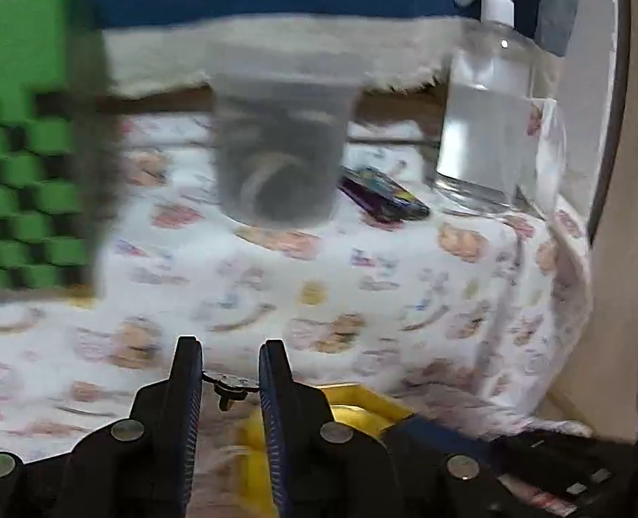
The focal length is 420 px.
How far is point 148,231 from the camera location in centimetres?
21.9

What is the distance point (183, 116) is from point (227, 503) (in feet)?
0.883

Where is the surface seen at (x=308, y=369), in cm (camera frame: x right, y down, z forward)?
(-0.6, 7.7, 28.8)

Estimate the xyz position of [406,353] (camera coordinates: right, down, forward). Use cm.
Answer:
(6.9, 7.2, 31.4)

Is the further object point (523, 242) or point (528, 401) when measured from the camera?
point (528, 401)

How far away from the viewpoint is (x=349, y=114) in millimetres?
239

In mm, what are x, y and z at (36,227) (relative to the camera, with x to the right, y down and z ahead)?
(-117, -13, 147)

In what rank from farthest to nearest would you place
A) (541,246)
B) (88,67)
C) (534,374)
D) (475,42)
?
(534,374), (541,246), (475,42), (88,67)

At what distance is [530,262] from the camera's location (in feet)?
1.025

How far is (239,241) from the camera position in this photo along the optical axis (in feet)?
0.740

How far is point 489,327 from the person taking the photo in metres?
0.345

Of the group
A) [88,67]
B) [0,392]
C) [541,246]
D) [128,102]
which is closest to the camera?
[88,67]

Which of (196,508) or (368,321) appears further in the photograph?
(368,321)

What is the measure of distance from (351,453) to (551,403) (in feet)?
1.378

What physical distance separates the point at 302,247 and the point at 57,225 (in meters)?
0.131

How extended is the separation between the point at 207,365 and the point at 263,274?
70mm

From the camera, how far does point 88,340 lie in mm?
207

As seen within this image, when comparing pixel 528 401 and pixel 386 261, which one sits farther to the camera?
pixel 528 401

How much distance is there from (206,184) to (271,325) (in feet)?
0.366

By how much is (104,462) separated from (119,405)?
0.680ft

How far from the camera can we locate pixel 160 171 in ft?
0.937

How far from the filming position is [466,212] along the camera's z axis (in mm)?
305

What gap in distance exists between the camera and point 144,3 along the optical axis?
0.217 meters
